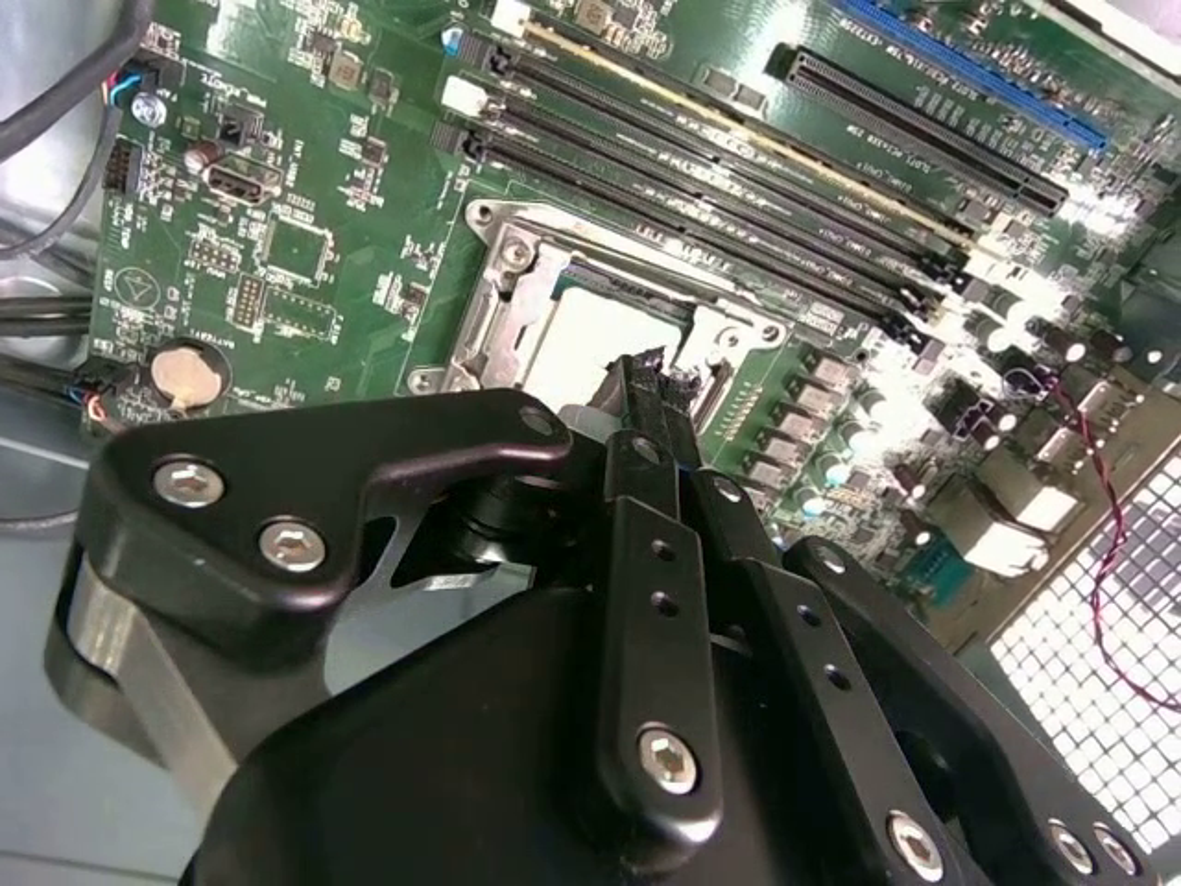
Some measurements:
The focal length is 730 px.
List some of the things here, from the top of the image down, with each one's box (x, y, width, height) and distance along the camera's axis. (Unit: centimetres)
- black cable: [0, 0, 155, 162], 14.7 cm
- green motherboard: [90, 0, 1091, 600], 20.8 cm
- black cable: [0, 105, 122, 157], 15.6 cm
- black cable: [0, 218, 94, 74], 21.5 cm
- black cable: [0, 295, 92, 24], 22.0 cm
- black cable: [0, 317, 89, 21], 22.1 cm
- black cable: [0, 356, 74, 39], 23.6 cm
- black cable: [0, 377, 78, 29], 23.9 cm
- red wire: [1054, 389, 127, 323], 19.8 cm

